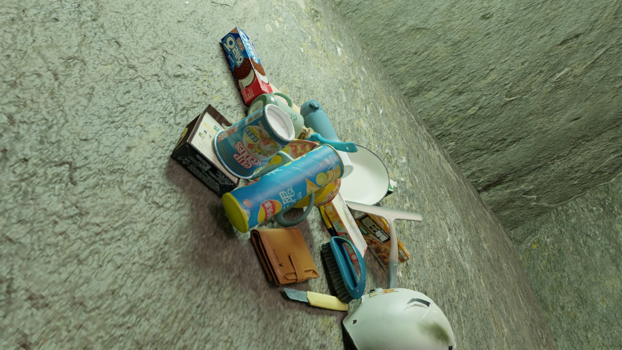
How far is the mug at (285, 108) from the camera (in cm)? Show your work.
Opposite edges: (252, 101), (303, 126)
True size across the view ≈ 12.7 cm
Size in pixels = √((303 - 252)² + (126 - 101)²) = 57 px
Focal length ≈ 450 px
Depth = focal length · true size / size in pixels = 450 · 12.7 / 57 = 100.3 cm
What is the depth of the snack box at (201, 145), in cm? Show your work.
Opposite edges: (180, 134), (239, 183)
True size across the view ≈ 13.1 cm
Size in pixels = √((239 - 180)² + (183 - 134)²) = 77 px
Depth = focal length · true size / size in pixels = 450 · 13.1 / 77 = 76.6 cm
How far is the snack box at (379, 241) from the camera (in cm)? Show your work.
Opposite edges: (366, 213), (400, 262)
True size across the view ≈ 15.0 cm
Size in pixels = √((400 - 366)² + (262 - 213)²) = 60 px
Depth = focal length · true size / size in pixels = 450 · 15.0 / 60 = 112.5 cm
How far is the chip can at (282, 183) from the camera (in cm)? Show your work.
Opposite edges: (227, 216), (340, 158)
True size across the view ≈ 21.7 cm
Size in pixels = √((340 - 227)² + (216 - 158)²) = 127 px
Depth = focal length · true size / size in pixels = 450 · 21.7 / 127 = 76.9 cm
